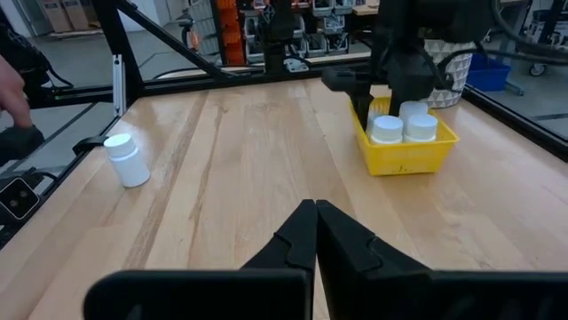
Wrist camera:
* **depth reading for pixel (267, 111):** 0.591 meters
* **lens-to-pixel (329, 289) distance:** 0.082 meters
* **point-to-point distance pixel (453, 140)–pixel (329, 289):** 0.333 meters
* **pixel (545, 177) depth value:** 0.359 meters
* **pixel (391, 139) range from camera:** 0.356 meters
